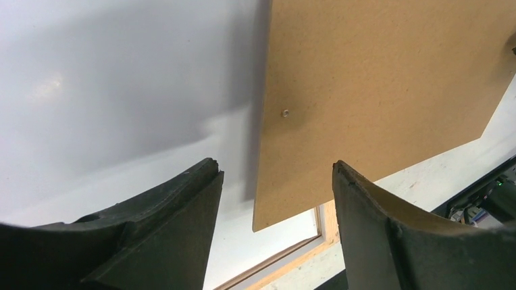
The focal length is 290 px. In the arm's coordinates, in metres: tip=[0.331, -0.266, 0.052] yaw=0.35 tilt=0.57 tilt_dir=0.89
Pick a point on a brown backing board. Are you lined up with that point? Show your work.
Brown backing board: at (392, 65)
Spot straight below the gripper: (244, 125)
Offset right in the image: about 0.103 m
Offset up in the image: about 0.024 m
Image right, in the arm's axes = (cos(yaw), sin(yaw)) = (cos(0.35), sin(0.35)) = (0.939, 0.343)
Image up, in the arm's axes = (-sin(yaw), cos(yaw)) = (-0.343, 0.939)
Move = offset right * image right + offset up * image up = 0.103 * (0.939, 0.343) + 0.024 * (-0.343, 0.939) = (0.088, 0.058) m
New position = tip + move = (0.331, -0.266) + (0.088, 0.058) = (0.419, -0.208) m
Length of the move = sqrt(0.088^2 + 0.058^2) = 0.105 m
Lined up (within 0.02 m)? 0.105 >= 0.02, so no
